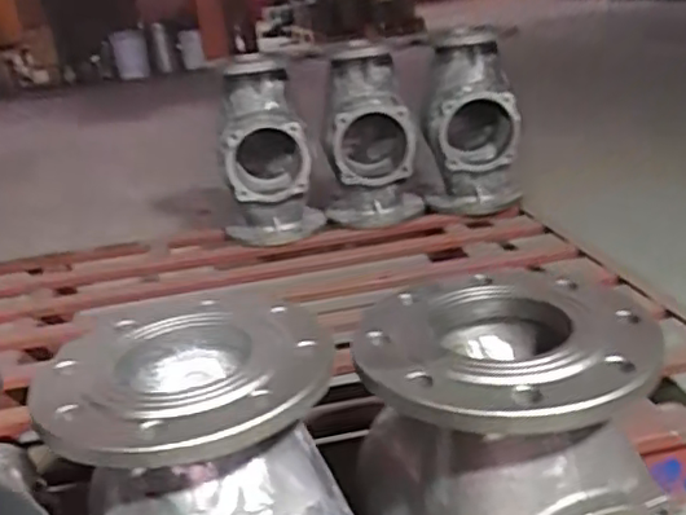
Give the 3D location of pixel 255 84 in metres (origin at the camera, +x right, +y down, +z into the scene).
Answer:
(-0.177, -0.351, 1.483)

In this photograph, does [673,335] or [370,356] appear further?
[673,335]

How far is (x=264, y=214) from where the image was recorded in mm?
1545

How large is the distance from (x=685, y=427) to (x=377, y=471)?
1.268ft

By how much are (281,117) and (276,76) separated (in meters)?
0.09

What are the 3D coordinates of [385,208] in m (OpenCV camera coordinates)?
(0.091, -0.105, 1.581)

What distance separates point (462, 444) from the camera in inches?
19.28

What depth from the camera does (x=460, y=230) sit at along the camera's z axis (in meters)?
1.54

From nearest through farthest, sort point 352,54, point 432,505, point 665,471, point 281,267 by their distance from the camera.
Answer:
point 432,505, point 665,471, point 352,54, point 281,267

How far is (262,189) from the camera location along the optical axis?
64.57 inches

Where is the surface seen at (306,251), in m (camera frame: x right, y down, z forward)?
(-0.077, -0.012, 1.533)

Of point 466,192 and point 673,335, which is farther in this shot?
point 466,192

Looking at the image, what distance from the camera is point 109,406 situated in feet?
1.62

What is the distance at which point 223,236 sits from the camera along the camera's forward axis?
5.499ft

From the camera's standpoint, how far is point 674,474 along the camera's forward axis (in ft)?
2.63

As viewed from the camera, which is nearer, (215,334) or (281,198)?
(215,334)

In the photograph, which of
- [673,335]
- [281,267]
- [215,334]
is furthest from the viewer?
[281,267]

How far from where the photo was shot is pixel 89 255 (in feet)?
5.55

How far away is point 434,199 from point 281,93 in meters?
0.40

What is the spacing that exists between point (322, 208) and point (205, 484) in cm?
116.6

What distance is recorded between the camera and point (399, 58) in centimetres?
144.4

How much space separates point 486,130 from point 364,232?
0.34 m

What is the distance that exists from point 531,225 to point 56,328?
938 mm
